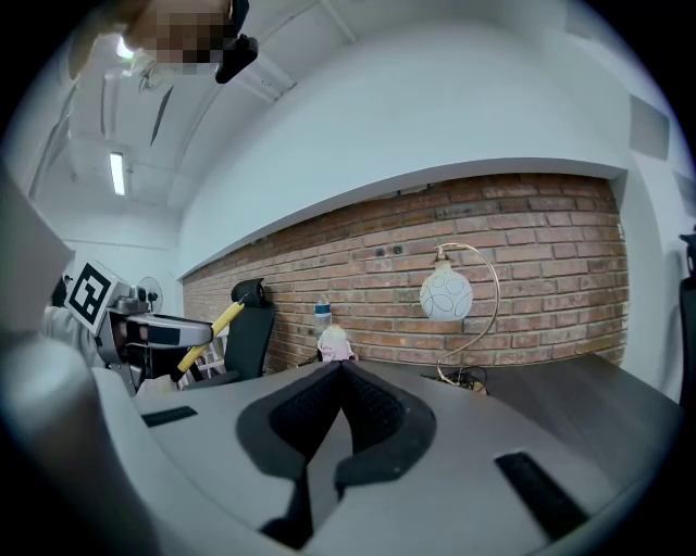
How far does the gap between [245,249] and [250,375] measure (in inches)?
36.06

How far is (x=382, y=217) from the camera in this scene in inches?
25.14

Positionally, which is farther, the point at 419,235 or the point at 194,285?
the point at 194,285

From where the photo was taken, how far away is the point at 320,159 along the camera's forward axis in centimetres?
64.0

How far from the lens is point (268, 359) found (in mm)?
988

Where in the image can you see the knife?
(231, 314)

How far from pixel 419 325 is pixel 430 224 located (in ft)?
1.221

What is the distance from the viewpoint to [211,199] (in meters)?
1.447

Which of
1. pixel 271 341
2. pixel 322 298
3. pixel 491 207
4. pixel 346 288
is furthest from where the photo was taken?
pixel 271 341

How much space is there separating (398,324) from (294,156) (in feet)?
3.141

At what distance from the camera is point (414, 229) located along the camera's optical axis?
575 millimetres

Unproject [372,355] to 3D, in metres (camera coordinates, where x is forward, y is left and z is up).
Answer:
(0.637, -0.110, -0.318)

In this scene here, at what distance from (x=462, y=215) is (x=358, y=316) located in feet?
1.835

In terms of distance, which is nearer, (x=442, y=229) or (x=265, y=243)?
(x=442, y=229)

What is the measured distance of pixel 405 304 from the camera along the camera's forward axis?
0.585 metres

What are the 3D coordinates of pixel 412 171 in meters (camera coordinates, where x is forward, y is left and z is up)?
(0.449, -0.214, 0.346)

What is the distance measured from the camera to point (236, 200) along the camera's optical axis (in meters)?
1.050

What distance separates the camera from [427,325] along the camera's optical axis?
54.0 centimetres
